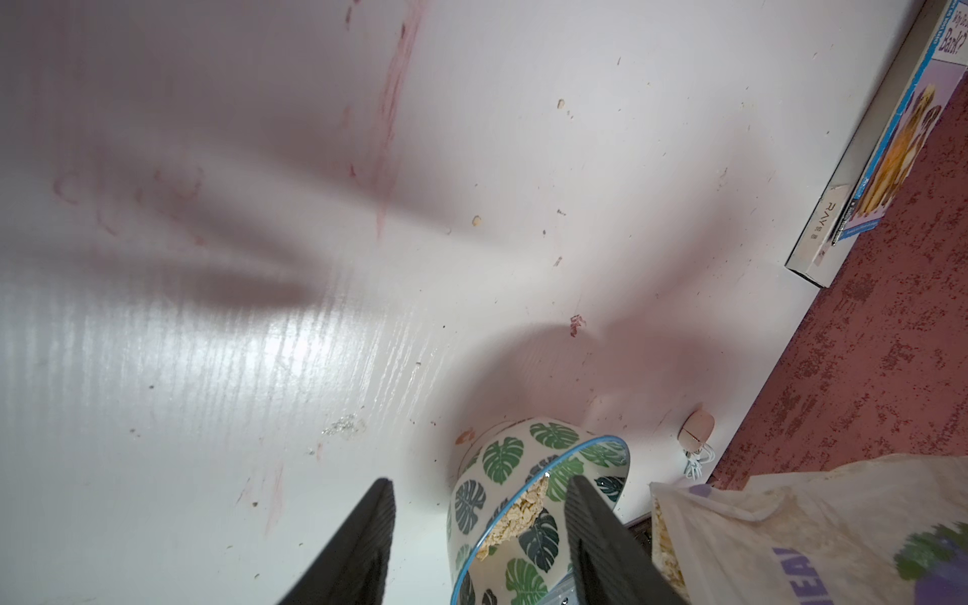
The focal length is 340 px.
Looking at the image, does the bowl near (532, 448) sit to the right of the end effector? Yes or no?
yes
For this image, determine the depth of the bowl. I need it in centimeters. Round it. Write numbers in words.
sixteen centimetres
